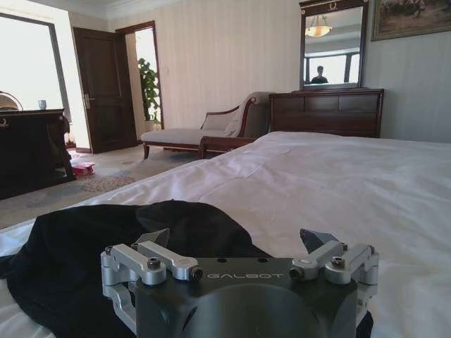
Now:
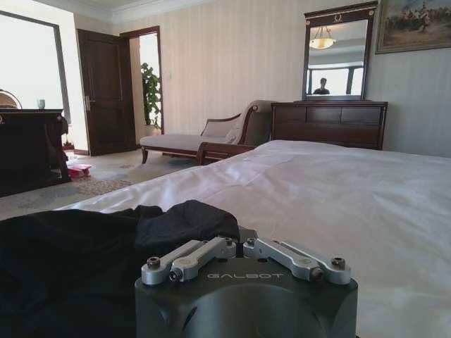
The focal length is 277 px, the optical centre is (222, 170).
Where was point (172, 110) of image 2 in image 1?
[171, 105]
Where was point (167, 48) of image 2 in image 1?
[163, 43]
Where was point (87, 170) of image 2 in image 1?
[90, 168]
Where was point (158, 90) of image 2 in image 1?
[156, 85]
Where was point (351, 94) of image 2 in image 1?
[349, 81]
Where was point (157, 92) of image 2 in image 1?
[155, 87]
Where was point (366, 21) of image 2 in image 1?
[361, 8]
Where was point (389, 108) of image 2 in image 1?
[385, 95]
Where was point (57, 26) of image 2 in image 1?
[52, 25]
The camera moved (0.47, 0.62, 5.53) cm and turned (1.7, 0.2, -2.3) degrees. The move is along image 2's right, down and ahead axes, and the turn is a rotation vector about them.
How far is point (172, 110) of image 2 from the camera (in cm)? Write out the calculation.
Same point in image 1: (171, 105)
Lens distortion: small
With the camera's turn undone = (171, 105) rotated by (-1.7, -0.2, 2.3) degrees = (173, 112)
Parallax in y = 112 − 110 = 2 px, too small to triangulate
Depth by eye ≈ 455.4 cm
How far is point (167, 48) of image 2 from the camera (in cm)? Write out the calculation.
Same point in image 1: (163, 43)
Lens distortion: small
With the camera's turn undone = (163, 43) rotated by (-1.7, -0.2, 2.3) degrees = (168, 50)
Parallax in y = 50 − 48 = 2 px, too small to triangulate
Depth by eye ≈ 436.0 cm
